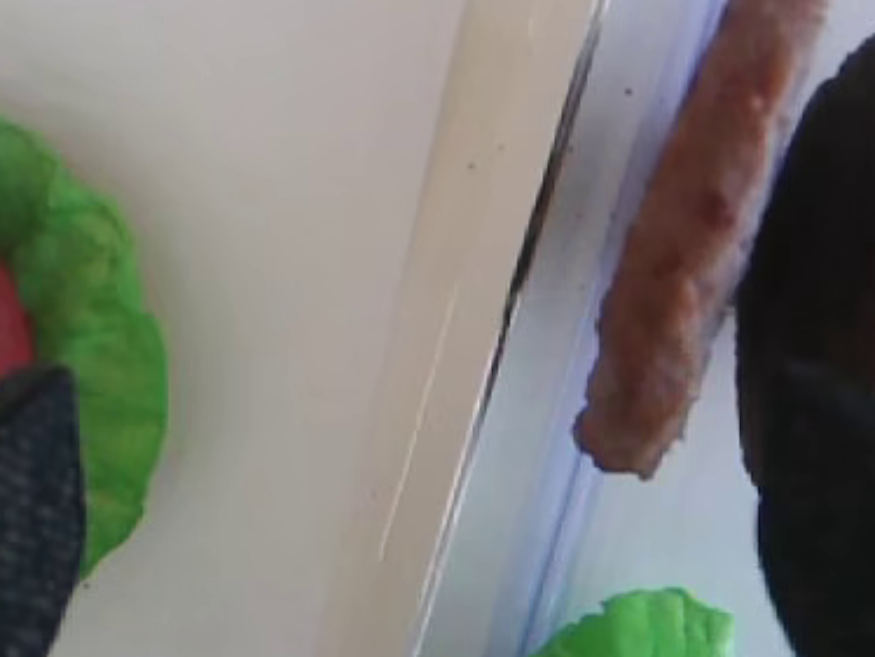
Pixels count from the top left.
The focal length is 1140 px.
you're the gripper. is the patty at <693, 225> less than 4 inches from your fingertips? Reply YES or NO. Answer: YES
